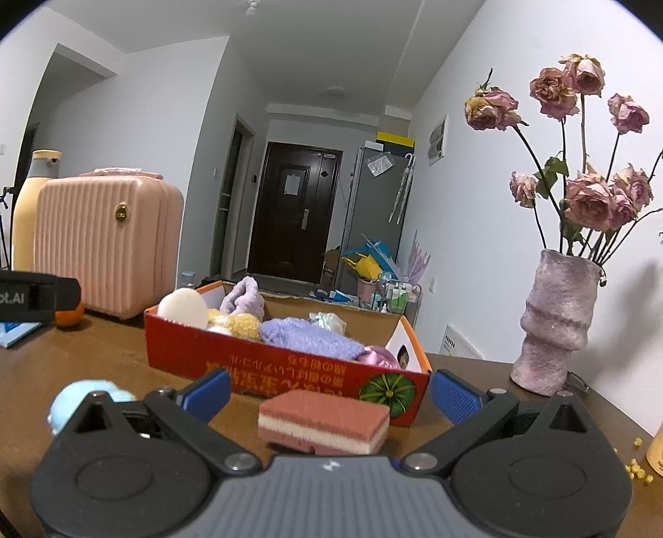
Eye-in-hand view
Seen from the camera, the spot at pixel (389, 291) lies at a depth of 75 in.
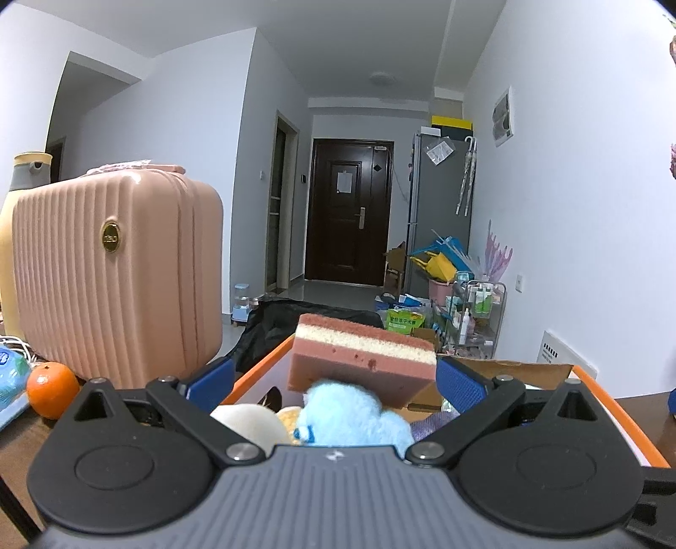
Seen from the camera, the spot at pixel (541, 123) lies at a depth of 45 in.
